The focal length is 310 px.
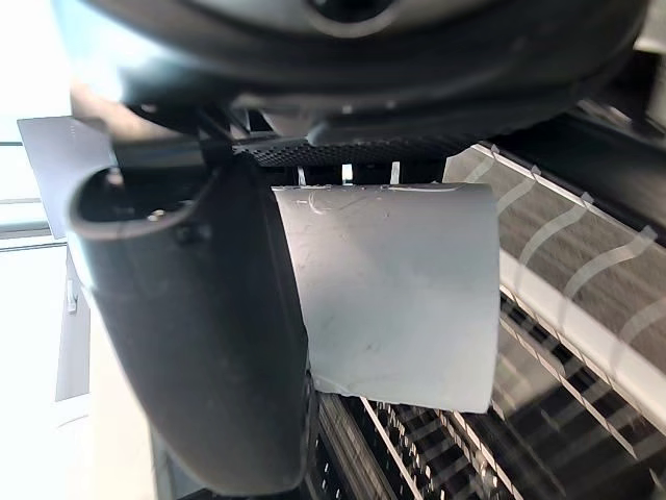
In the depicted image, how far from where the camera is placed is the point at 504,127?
5.6cm

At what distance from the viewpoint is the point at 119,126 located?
4.8 centimetres

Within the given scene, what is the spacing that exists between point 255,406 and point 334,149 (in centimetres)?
6.3

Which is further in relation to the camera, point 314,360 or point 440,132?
point 314,360

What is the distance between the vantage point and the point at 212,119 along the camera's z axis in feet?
0.177

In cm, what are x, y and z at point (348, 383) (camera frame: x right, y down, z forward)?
(0.3, 3.5, 8.6)

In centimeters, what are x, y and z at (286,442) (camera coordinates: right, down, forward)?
(-1.1, 4.1, 6.9)

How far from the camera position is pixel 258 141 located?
0.226 feet

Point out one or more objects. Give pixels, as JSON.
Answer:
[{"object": "cup", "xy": [395, 292]}]

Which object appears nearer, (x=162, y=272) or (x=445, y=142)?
(x=162, y=272)

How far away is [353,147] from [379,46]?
4.1 cm

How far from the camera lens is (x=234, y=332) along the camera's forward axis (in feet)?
0.178

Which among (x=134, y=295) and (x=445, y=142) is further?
(x=445, y=142)

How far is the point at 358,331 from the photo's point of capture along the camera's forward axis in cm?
8.5

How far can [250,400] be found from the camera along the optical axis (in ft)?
0.200

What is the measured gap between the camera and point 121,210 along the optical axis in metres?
0.047

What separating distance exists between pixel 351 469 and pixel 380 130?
38.4 cm
